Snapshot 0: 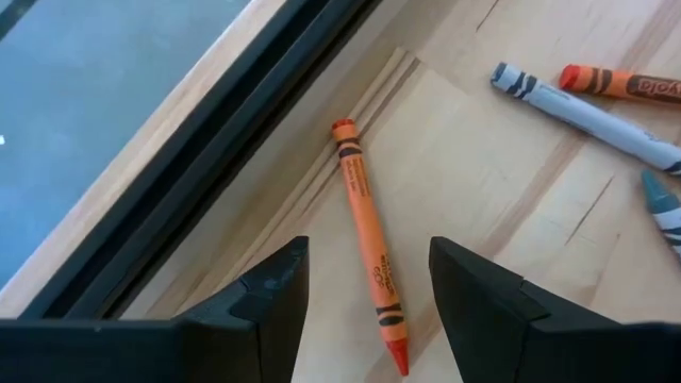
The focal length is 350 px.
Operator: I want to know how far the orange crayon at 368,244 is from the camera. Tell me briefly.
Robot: The depth is 11.9 centimeters.
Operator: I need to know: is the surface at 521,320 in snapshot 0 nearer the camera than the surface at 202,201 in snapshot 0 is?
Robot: Yes.
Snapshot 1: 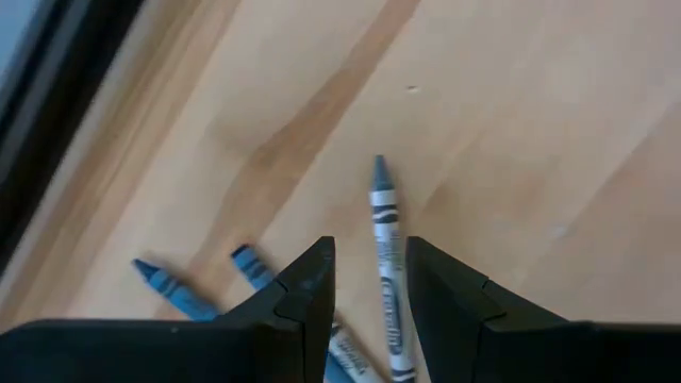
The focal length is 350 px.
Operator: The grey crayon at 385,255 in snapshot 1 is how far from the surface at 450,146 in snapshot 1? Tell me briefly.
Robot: approx 4.5 centimeters
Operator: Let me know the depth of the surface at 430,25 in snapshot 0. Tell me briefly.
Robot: Close to 13.2 centimeters.
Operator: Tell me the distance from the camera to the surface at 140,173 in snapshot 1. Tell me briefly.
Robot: 14.3 centimeters from the camera.
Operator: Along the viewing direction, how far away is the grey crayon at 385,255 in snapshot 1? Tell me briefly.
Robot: The depth is 12.3 centimeters.
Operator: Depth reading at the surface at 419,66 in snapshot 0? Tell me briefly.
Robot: Roughly 13.0 centimeters from the viewpoint.
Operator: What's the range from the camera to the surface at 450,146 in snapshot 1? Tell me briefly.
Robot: Somewhere near 12.0 centimeters.
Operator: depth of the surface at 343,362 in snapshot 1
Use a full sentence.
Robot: The camera is 12.9 centimeters from the surface at 343,362 in snapshot 1.
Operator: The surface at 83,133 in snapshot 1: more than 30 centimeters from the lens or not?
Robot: No.
